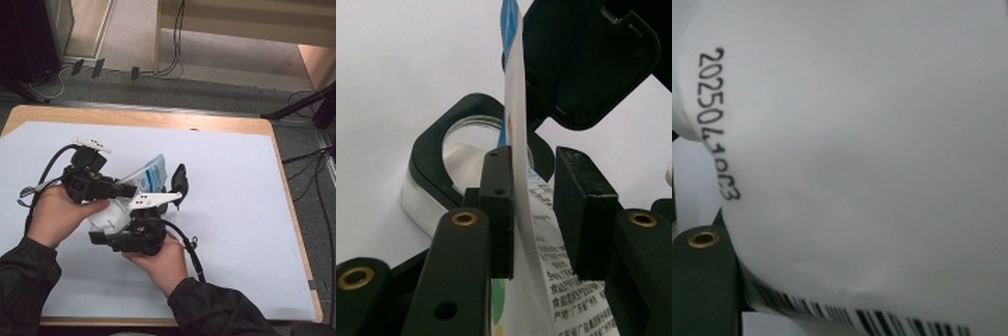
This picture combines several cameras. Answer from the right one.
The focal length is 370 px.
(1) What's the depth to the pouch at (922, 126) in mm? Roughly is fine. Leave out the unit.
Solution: 60
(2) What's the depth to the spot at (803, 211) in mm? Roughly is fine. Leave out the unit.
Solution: 72
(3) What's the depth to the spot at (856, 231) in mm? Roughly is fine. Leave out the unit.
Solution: 69
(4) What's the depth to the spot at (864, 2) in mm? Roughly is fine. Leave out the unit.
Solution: 65
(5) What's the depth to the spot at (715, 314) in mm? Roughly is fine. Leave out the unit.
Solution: 64
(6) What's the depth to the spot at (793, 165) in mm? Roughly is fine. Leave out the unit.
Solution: 71
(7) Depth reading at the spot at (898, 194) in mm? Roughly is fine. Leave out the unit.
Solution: 64
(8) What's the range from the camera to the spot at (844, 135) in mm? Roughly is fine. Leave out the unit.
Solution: 66
